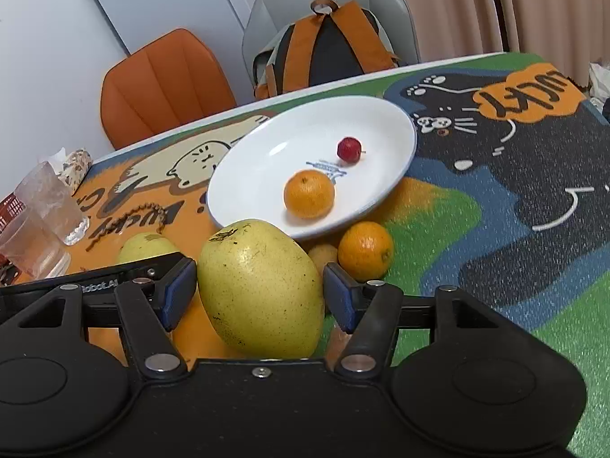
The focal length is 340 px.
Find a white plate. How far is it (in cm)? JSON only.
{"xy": [300, 139], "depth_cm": 37.7}
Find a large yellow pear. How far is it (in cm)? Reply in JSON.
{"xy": [260, 285], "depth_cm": 12.0}
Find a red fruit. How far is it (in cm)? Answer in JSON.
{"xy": [349, 151], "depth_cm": 30.9}
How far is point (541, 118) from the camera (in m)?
0.246
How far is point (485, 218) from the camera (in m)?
0.210
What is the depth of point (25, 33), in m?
0.823
